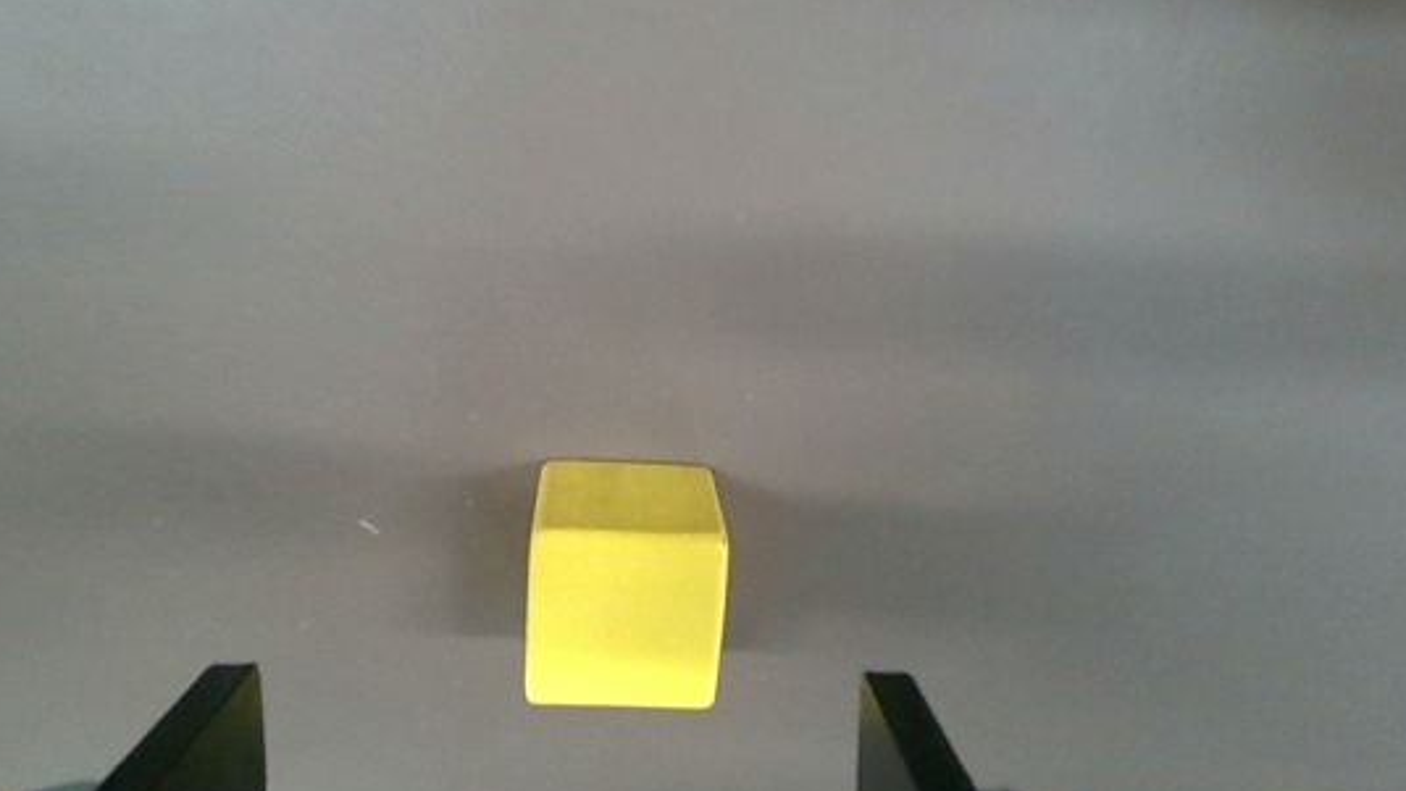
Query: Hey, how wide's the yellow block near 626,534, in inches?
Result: 1.9 inches.
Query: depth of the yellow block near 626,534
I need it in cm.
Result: 25.3 centimeters.
